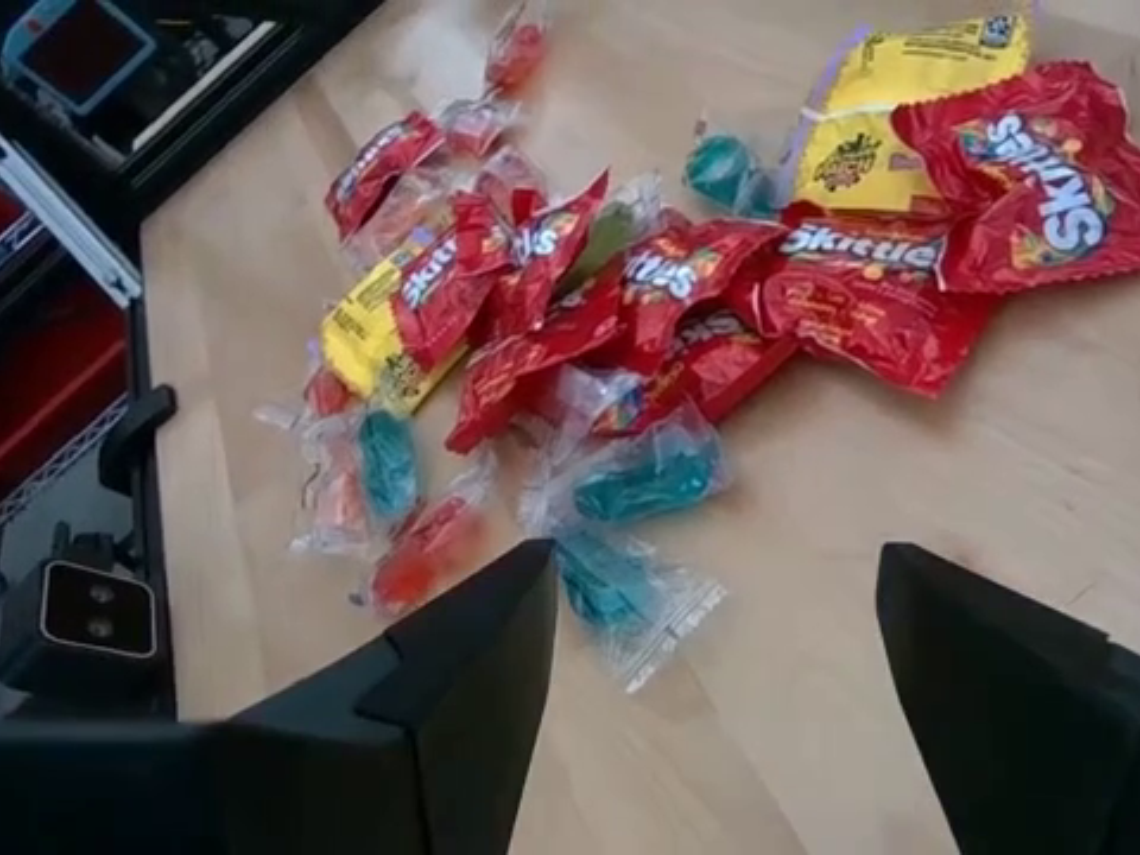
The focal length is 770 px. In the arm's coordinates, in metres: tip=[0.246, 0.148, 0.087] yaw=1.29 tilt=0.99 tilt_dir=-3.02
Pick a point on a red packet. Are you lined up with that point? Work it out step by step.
Red packet: at (1077, 210)
Where the gripper would land, going straight down: (904, 691)
Gap right in the image ≈ 0.068 m
Gap up in the image ≈ 0.123 m
Image right, in the arm's axes = (cos(yaw), sin(yaw)) = (cos(1.29), sin(1.29)) = (0.277, 0.961)
Image up, in the arm's axes = (-sin(yaw), cos(yaw)) = (-0.961, 0.277)
Move = gap right × image right + gap up × image up = 0.068 × (0.277, 0.961) + 0.123 × (-0.961, 0.277) = (-0.099, 0.099) m
New position = tip + move = (0.246, 0.148) + (-0.099, 0.099) = (0.147, 0.247) m
Length of the move = √((-0.099)² + 0.099²) = 0.140 m
Lined up (within 0.02 m)? 0.140 ≥ 0.02, so no
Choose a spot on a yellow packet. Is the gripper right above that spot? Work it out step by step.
Yellow packet: at (860, 169)
Where the gripper would land, going straight down: (904, 691)
Gap right in the image ≈ 0.012 m (measured parallel to the ground, though from here the point appears left of the landing spot)
Gap up in the image ≈ 0.180 m
Image right, in the arm's axes = (cos(yaw), sin(yaw)) = (cos(1.29), sin(1.29)) = (0.277, 0.961)
Image up, in the arm's axes = (-sin(yaw), cos(yaw)) = (-0.961, 0.277)
Move = gap right × image right + gap up × image up = 0.012 × (0.277, 0.961) + 0.180 × (-0.961, 0.277) = (-0.170, 0.061) m
New position = tip + move = (0.246, 0.148) + (-0.170, 0.061) = (0.076, 0.209) m
Length of the move = √((-0.170)² + 0.061²) = 0.181 m
Lined up (within 0.02 m)? 0.181 ≥ 0.02, so no
